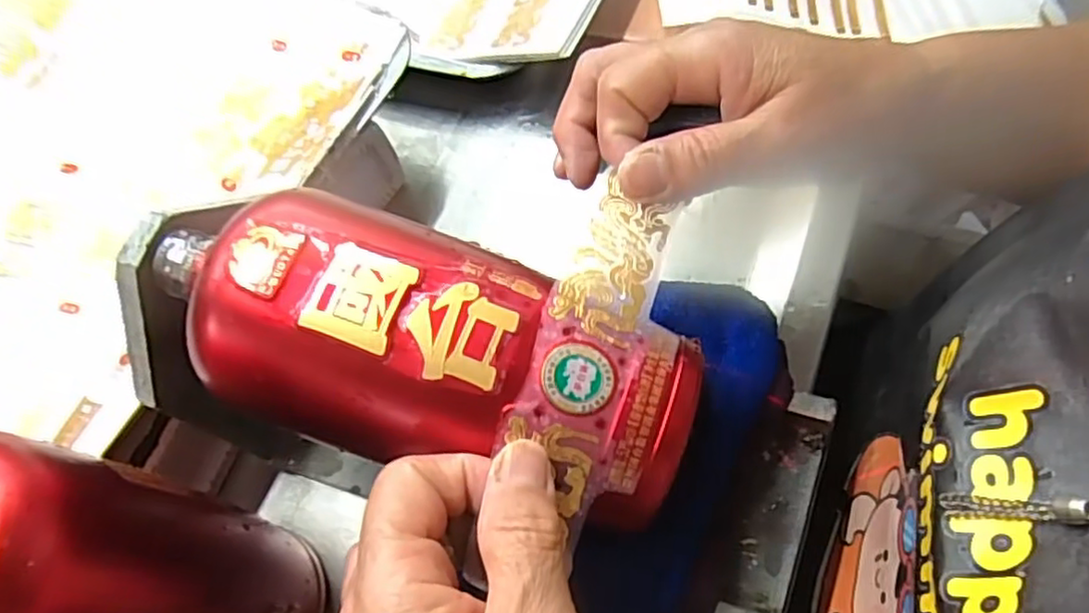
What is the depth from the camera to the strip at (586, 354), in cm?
22.4
